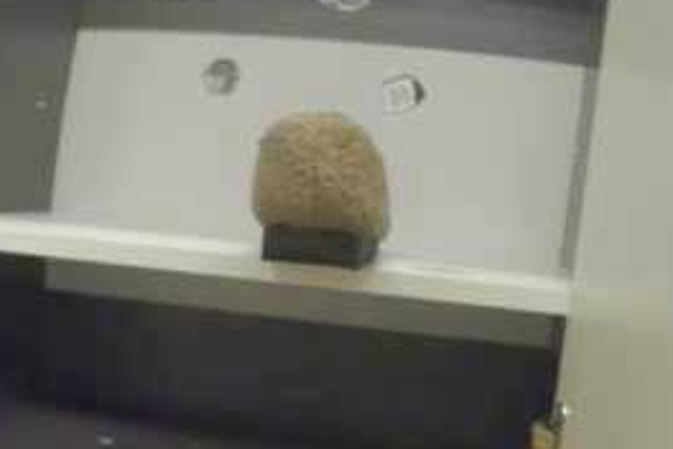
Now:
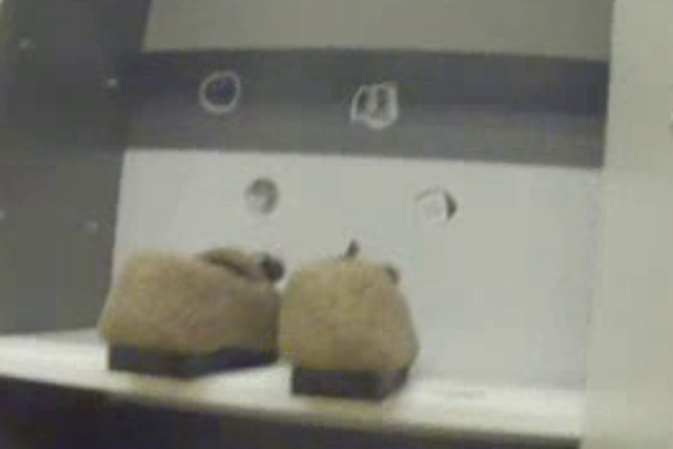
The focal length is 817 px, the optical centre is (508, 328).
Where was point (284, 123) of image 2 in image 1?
[248, 6]
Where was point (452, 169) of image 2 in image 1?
[422, 57]
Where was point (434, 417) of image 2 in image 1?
[414, 288]
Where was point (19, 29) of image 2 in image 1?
out of view
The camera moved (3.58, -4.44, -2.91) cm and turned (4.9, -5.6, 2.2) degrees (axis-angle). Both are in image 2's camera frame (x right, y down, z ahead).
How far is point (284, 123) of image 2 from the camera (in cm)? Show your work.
Match in image 1: (248, 6)
Lens distortion: too large to triangulate
Depth by eye ≈ 76.0 cm
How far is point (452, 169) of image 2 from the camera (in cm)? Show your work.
Match in image 1: (422, 57)
Lens distortion: too large to triangulate
Depth by eye ≈ 75.0 cm
